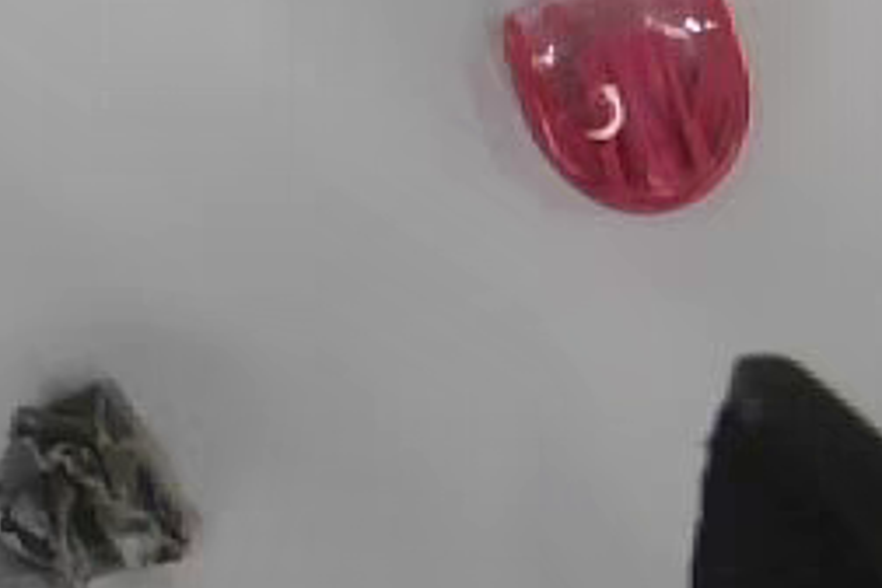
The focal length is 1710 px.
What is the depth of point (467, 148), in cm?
30.0
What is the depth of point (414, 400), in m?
0.30
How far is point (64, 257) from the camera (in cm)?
30.2
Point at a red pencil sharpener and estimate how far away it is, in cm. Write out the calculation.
Pixel: (631, 68)
Endpoints: (529, 128), (745, 56)
Apparent size = sqrt((745 - 529)^2 + (128 - 56)^2) = 228 px
Physical size ≈ 3.7 cm
Depth = focal length * physical size / apparent size = 1710 * 3.7 / 228 = 27.8 cm
